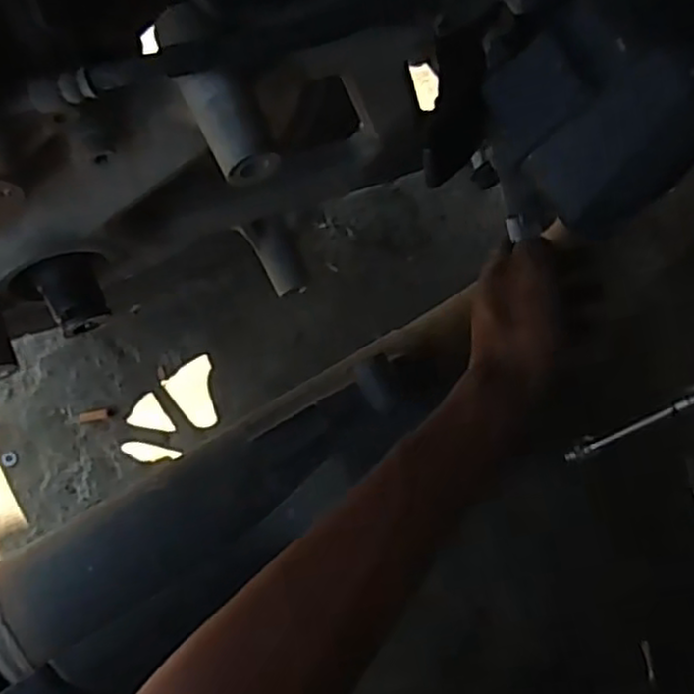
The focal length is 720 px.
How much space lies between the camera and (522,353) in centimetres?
37.4

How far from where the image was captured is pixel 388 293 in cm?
68.6

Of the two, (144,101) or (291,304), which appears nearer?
(144,101)

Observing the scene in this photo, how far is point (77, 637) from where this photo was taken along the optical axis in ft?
1.413

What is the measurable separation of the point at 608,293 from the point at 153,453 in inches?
17.49

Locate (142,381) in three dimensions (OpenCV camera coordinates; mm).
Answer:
(-186, 31, 652)

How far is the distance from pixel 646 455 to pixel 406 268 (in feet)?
0.913

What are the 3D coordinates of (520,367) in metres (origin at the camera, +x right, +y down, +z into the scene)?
(0.091, 0.011, 0.373)

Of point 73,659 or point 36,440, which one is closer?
point 73,659

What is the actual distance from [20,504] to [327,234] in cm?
36.9

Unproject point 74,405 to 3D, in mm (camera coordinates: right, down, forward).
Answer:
(-245, 53, 644)

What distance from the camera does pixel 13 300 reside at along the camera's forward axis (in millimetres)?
392

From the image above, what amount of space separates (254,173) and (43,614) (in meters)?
0.310

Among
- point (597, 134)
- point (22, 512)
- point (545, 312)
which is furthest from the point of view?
point (22, 512)

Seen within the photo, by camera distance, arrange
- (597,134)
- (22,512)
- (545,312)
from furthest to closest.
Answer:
(22,512) → (545,312) → (597,134)

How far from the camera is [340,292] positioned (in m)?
0.682

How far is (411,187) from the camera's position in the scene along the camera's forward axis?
0.694 metres

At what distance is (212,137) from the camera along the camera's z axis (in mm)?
285

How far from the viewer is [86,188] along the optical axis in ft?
1.123

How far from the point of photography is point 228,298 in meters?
0.660

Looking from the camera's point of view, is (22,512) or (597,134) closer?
(597,134)

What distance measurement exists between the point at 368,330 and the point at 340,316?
1.17 inches

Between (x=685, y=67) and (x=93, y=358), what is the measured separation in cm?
53.2
